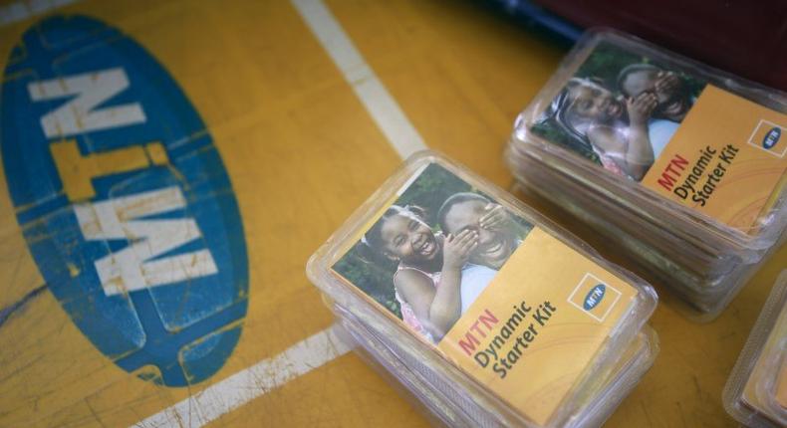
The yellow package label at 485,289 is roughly 5.3 cm across.
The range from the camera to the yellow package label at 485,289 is 35.5 cm.
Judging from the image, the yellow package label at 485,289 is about 8.6 cm long.
